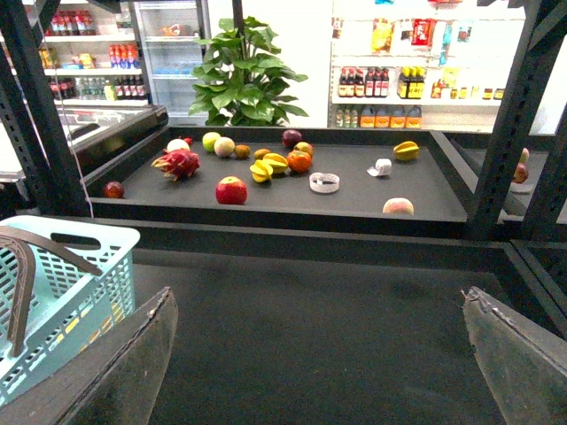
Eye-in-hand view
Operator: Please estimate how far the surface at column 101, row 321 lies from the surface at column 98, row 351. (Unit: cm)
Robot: Best guess: 55 centimetres.
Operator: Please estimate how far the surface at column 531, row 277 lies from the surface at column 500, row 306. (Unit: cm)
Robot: Best guess: 71 centimetres.
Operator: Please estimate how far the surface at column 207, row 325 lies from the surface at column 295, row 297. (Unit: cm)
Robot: Best guess: 18 centimetres.
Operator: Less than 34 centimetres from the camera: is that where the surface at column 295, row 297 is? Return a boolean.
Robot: false
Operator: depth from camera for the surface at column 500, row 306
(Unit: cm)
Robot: Roughly 9 centimetres.
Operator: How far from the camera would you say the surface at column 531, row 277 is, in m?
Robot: It's 0.65 metres away.
